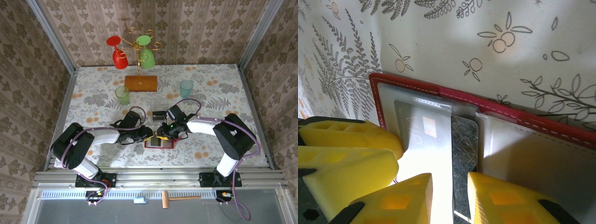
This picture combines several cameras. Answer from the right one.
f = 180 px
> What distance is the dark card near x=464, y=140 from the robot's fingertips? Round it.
approx 2cm
